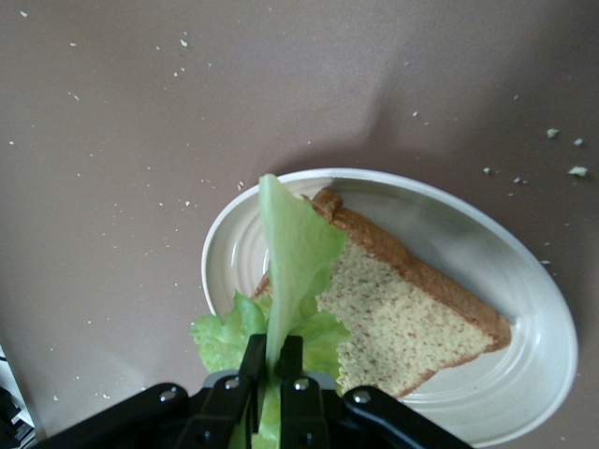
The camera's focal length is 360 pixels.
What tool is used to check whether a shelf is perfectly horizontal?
A spirit level
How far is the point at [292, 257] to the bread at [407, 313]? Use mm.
73 mm
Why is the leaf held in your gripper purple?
The leaf in my gripper isn't purple; it's light green.
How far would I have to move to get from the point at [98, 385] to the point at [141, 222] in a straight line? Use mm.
377 mm
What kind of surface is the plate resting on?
A plain brownish-grey surface with crumbs
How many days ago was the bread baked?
I can't tell from the photo when the bread was baked.
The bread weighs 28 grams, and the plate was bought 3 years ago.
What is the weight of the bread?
The bread weighs 28 grams.
